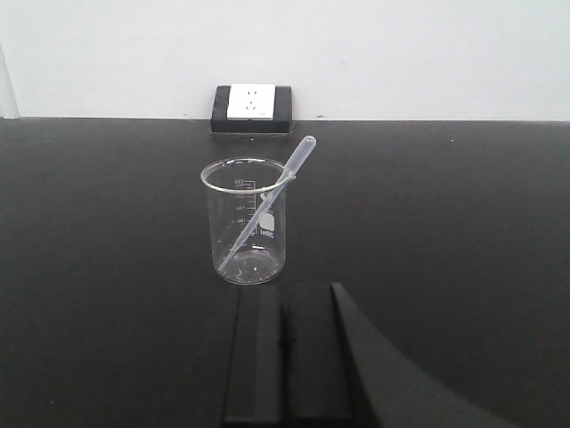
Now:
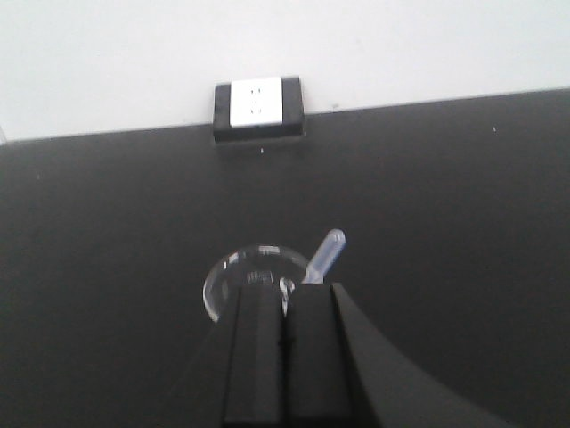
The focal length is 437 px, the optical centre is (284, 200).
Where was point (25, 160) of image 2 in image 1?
[36, 130]
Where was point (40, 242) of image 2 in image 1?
[48, 182]
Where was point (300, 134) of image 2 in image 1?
[287, 132]
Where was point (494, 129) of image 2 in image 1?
[452, 140]
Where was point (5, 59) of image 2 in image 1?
[34, 41]
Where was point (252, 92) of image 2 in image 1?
[249, 93]
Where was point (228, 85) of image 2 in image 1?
[228, 86]
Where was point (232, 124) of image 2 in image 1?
[228, 116]
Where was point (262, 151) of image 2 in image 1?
[252, 139]
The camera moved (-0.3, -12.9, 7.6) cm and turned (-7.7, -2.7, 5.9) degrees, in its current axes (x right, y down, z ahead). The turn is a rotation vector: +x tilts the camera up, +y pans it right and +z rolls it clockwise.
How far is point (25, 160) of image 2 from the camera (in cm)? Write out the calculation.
In image 1: (36, 130)
Lens distortion: small
Corrected for the turn = (36, 130) rotated by (7.7, 2.7, -5.9) degrees = (48, 96)
Shift in y = 96 − 160 = -64 px
Pixels from centre = 96 − 200 = -104 px
Depth = (focal length × move down − pixels from centre × move ahead) ÷ shift = (437 × (-12.9) − (-104) × 7.6) ÷ (-64) = (-5637.3 − (-790.4)) ÷ (-64) = -4846.9 ÷ (-64) = 75.7 cm
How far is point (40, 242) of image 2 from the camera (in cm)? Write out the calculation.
In image 1: (48, 182)
Lens distortion: small
Corrected for the turn = (48, 182) rotated by (7.7, 2.7, -5.9) degrees = (68, 147)
Shift in y = 147 − 242 = -95 px
Pixels from centre = 147 − 200 = -53 px
Depth = (focal length × move down − pixels from centre × move ahead) ÷ shift = (437 × (-12.9) − (-53) × 7.6) ÷ (-95) = (-5637.3 − (-402.8)) ÷ (-95) = -5234.5 ÷ (-95) = 55.1 cm
